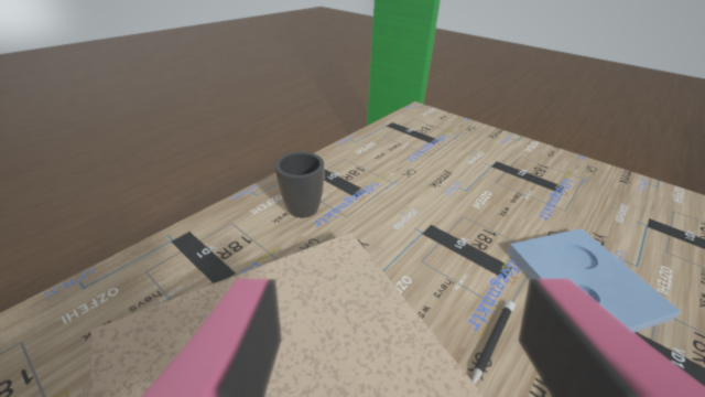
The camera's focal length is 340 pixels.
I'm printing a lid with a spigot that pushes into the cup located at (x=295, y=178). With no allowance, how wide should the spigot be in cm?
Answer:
5
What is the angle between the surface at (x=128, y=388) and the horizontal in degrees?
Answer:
0
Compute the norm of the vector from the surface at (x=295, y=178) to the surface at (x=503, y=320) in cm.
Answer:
25
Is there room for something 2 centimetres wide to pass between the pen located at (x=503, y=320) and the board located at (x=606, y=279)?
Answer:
Yes.
